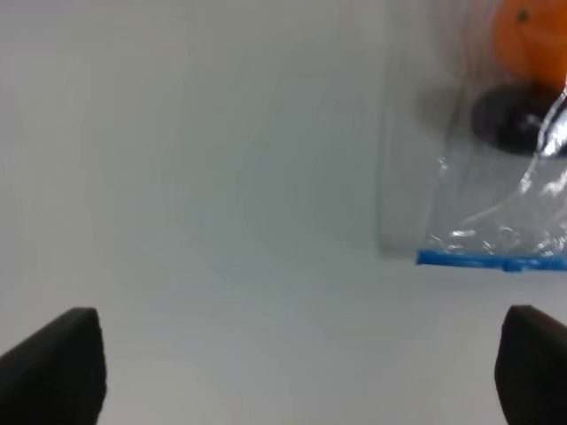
Report the depth value at point (428, 399). Answer: 0.35 m.
Not the pixel distance, the real one: how far is point (428, 399) from point (116, 309)? Answer: 0.20 m.
If I'm looking through this camera, how far away is point (127, 132)? Answer: 0.32 m.
Which one is deeper in the image, point (116, 309) or point (542, 183)? Answer: Point (542, 183).
i need the depth for point (345, 328) Answer: 0.34 m.
Estimate the distance from the camera to point (384, 343). Answer: 0.35 m.
Could you check if point (414, 177) is closer to the camera than 0.2 m? (Y/N) Answer: N.
How far is it from point (384, 343) over to point (414, 177)? Answer: 0.11 m.
